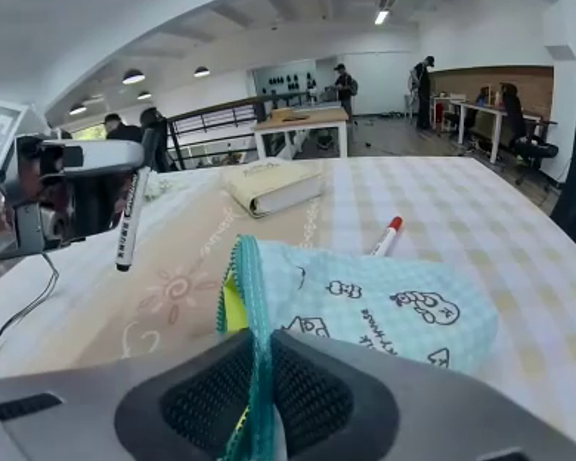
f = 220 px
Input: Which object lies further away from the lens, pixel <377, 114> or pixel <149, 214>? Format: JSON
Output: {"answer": "pixel <377, 114>"}
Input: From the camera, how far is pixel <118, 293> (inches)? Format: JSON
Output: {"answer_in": 10.7}
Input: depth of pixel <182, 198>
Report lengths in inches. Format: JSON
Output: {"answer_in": 21.8}
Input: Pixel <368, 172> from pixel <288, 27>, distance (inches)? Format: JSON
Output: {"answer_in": 210.4}
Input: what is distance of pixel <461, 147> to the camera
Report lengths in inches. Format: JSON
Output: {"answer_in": 123.5}
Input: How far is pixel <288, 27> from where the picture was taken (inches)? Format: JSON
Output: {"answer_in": 149.3}
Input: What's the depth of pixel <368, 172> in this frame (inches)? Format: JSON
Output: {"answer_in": 21.4}
